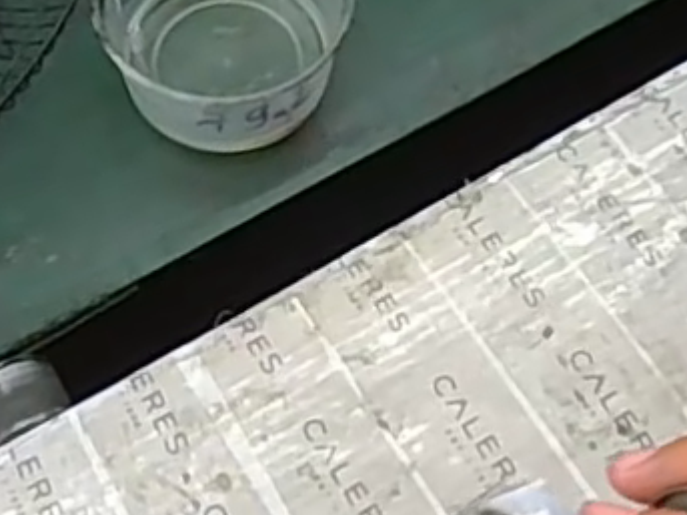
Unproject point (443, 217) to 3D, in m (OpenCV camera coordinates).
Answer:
(0.045, -0.019, 0.517)

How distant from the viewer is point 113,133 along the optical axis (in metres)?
0.538

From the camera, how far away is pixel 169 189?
1.750 feet

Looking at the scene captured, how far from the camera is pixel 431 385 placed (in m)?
0.483

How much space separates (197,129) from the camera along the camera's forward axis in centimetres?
51.5

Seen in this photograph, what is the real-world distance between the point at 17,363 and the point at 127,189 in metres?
0.096

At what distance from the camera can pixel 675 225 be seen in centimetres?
52.1

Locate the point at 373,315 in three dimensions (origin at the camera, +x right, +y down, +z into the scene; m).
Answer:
(0.012, 0.025, 0.495)

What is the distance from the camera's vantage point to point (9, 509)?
45.2 cm

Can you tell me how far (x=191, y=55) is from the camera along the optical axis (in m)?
0.558

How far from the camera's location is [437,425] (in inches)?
18.78

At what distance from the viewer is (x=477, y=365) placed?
0.488m

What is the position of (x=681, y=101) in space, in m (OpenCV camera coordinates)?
(0.164, -0.077, 0.550)
